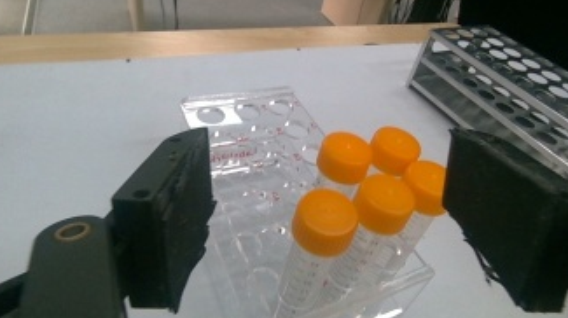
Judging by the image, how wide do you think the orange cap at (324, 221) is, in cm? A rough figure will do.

Maybe 2 cm.

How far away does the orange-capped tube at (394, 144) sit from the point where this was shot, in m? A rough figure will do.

The camera is 0.16 m from the orange-capped tube at (394, 144).

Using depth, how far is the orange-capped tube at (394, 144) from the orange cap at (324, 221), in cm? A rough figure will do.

Looks like 5 cm.

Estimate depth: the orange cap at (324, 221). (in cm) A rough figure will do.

Its depth is about 12 cm.

